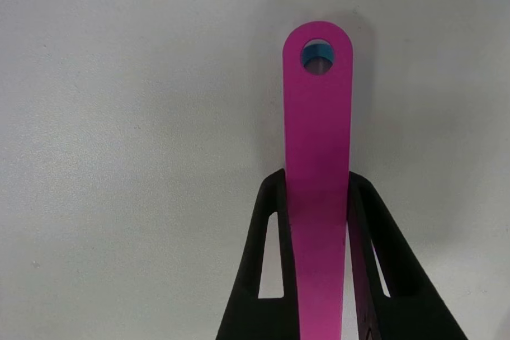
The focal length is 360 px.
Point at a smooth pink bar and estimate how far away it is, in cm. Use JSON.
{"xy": [318, 140], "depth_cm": 10.4}
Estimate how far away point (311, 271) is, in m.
0.12
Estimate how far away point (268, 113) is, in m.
0.12
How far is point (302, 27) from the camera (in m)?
0.10
